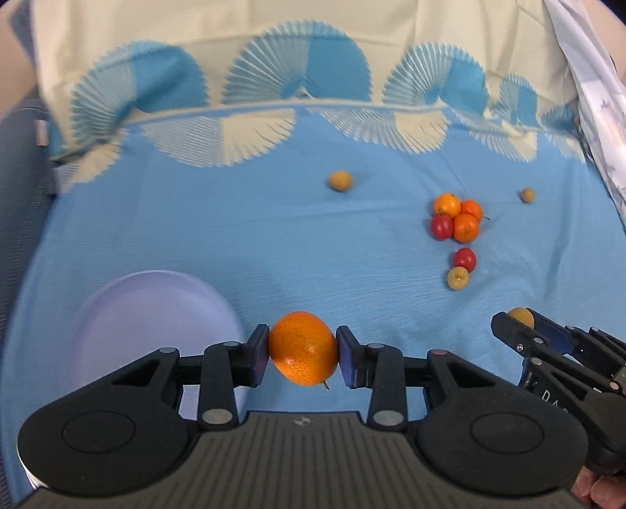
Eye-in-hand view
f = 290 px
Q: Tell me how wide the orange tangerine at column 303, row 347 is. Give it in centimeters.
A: 3.0 cm.
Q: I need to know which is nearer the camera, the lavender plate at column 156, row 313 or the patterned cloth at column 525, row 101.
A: The lavender plate.
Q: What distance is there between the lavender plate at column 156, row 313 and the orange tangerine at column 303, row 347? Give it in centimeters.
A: 19.9 cm.
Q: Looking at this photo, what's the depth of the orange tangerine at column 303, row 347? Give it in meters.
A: 0.123 m.
